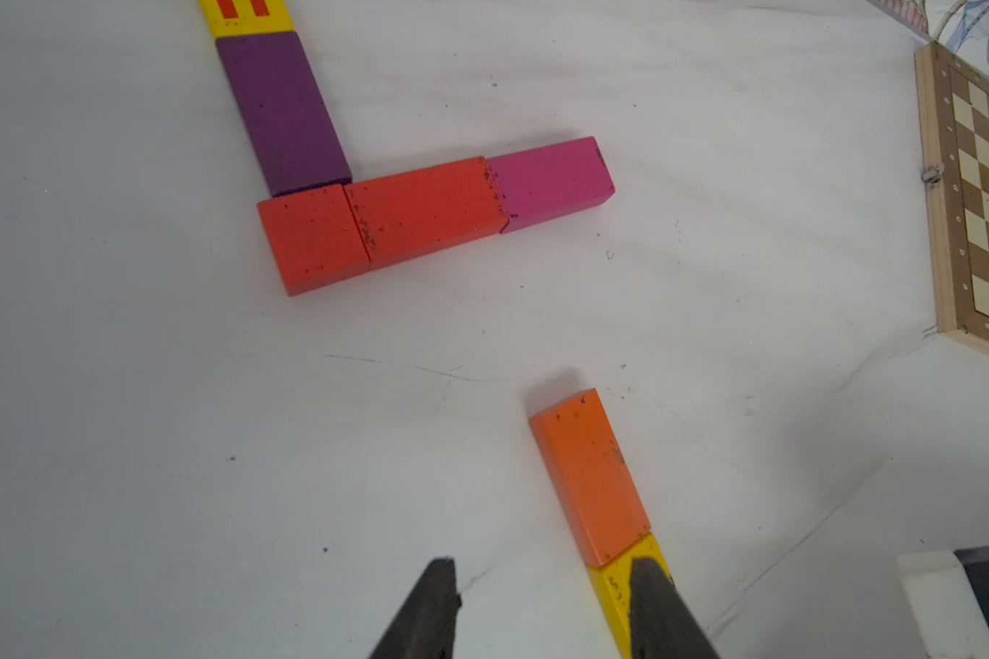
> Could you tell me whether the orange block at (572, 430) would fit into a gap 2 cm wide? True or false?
False.
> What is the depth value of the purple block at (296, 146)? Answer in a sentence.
It's 18.0 cm away.
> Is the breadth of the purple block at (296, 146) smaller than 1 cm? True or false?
False.
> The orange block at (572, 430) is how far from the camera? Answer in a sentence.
The orange block at (572, 430) sits about 19.7 cm away.
